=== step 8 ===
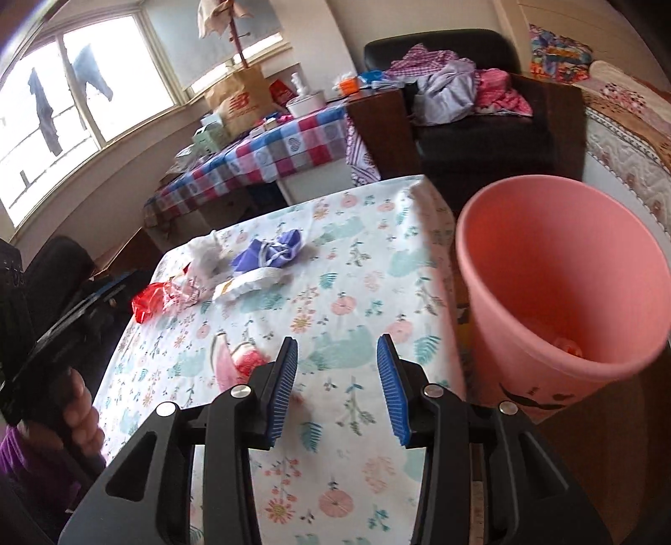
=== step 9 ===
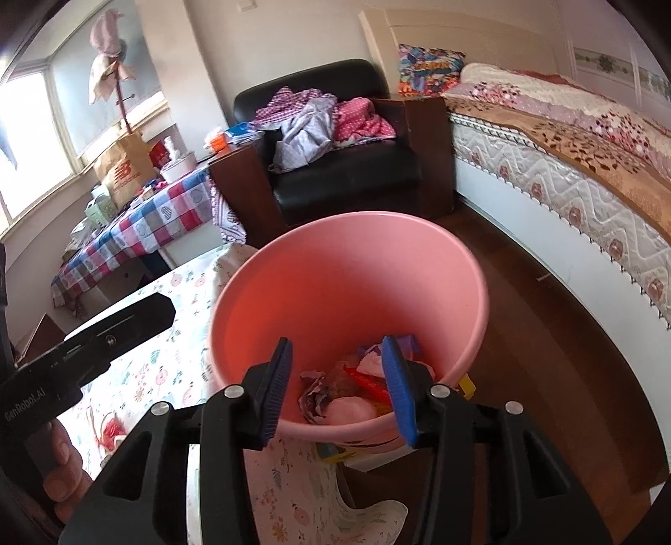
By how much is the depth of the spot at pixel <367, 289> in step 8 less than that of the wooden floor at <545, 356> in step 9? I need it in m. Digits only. 0.274
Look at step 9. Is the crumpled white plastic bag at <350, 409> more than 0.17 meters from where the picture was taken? Yes.
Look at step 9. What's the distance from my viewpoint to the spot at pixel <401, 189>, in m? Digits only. 0.925
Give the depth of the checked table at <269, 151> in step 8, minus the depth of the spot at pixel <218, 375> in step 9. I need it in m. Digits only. 0.755
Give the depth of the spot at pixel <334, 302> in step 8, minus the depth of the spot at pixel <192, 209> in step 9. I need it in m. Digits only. -0.620
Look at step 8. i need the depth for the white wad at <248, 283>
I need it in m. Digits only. 0.276
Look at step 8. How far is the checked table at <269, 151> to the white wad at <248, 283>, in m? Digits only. 0.824
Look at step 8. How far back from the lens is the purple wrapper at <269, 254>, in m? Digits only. 0.298
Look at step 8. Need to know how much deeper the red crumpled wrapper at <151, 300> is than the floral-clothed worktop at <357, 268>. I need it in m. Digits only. 0.078
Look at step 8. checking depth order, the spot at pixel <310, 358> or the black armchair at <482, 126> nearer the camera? spot at pixel <310, 358>
